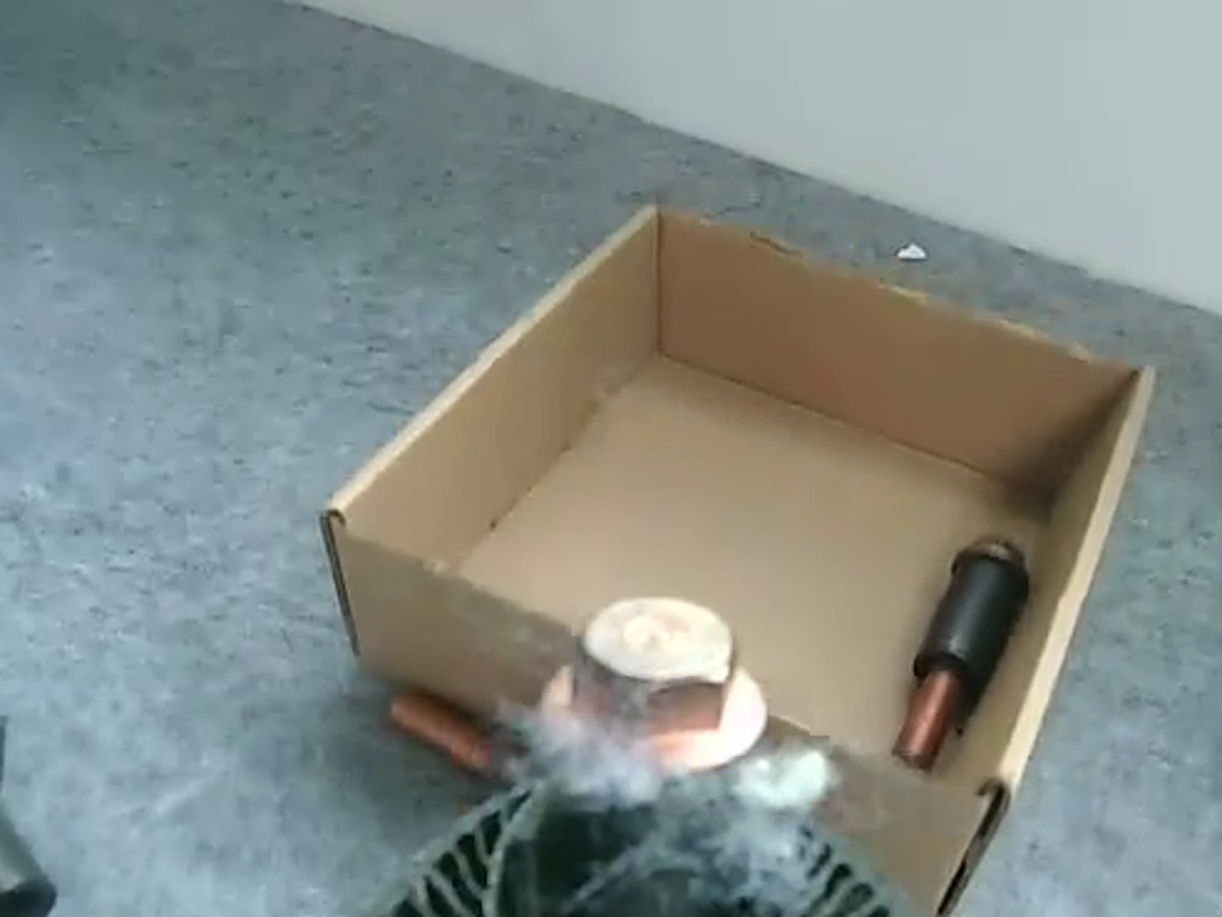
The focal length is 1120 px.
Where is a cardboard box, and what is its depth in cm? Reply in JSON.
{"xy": [748, 428], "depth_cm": 34.3}
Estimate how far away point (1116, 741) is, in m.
0.277
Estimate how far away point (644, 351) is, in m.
0.353
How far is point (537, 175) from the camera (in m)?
0.444
